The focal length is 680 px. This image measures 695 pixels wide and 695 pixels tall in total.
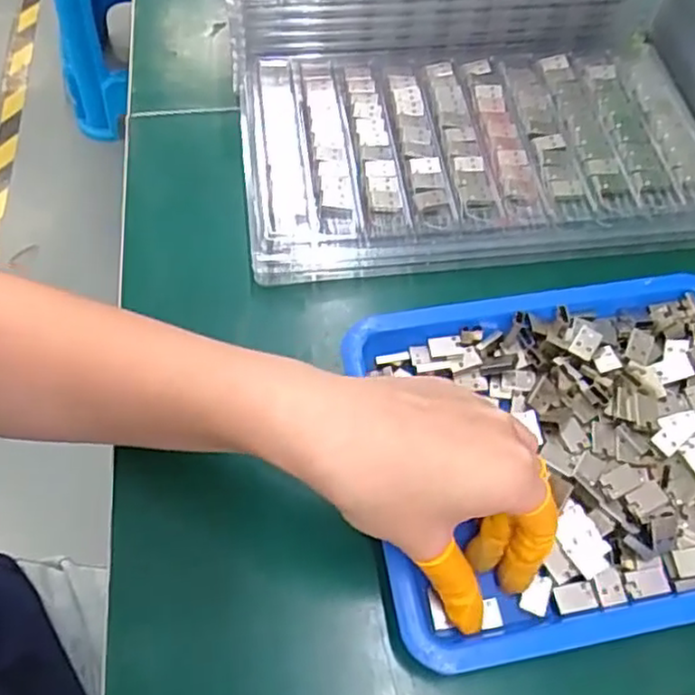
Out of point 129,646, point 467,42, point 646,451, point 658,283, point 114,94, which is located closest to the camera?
point 129,646

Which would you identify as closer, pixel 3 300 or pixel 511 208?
pixel 3 300

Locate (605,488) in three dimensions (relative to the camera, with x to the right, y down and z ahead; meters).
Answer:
(0.123, 0.067, 0.325)

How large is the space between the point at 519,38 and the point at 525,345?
0.810ft

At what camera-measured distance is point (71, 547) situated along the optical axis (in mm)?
521

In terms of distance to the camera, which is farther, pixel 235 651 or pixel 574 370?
pixel 574 370

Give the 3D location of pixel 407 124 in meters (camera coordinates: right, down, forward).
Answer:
(0.039, -0.144, 0.437)

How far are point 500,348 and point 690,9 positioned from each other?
1.136ft

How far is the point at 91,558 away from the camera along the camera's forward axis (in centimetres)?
52.5

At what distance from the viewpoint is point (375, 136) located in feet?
1.406

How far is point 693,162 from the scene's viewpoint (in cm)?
42.5

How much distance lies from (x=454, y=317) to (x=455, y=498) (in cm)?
13.0

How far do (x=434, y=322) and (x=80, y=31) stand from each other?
1365 mm

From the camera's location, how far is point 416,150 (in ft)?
1.394

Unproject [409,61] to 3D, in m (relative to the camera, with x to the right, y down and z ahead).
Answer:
(0.044, -0.200, 0.474)

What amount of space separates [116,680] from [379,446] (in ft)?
0.513

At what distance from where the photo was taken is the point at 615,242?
41.4 centimetres

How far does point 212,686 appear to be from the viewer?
297mm

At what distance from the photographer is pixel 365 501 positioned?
10.12 inches

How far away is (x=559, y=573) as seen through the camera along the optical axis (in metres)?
0.312

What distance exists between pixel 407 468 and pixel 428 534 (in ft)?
0.113

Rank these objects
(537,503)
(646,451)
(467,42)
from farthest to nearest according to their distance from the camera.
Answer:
(467,42)
(646,451)
(537,503)

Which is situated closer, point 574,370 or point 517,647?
point 517,647
